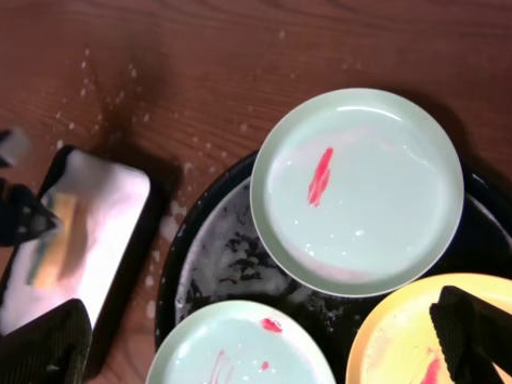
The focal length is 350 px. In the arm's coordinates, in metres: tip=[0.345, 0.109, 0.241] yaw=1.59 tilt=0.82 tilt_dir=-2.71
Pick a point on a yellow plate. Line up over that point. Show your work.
Yellow plate: pixel (396, 353)
Where the gripper would land: (362, 309)
Gap right in the image: about 0.025 m
Gap up in the image: about -0.032 m
Image right, in the arm's axes = (cos(yaw), sin(yaw)) = (cos(1.59), sin(1.59)) = (-0.019, 1.000)
Image up, in the arm's axes = (-sin(yaw), cos(yaw)) = (-1.000, -0.019)
Move = gap right * image right + gap up * image up = 0.025 * (-0.019, 1.000) + (-0.032) * (-1.000, -0.019) = (0.032, 0.026) m
New position = tip + move = (0.345, 0.109) + (0.032, 0.026) = (0.377, 0.135) m
Distance to move = sqrt(0.032^2 + 0.026^2) = 0.041 m
Lined up to begin with (within 0.02 m)? 0.041 >= 0.02, so no
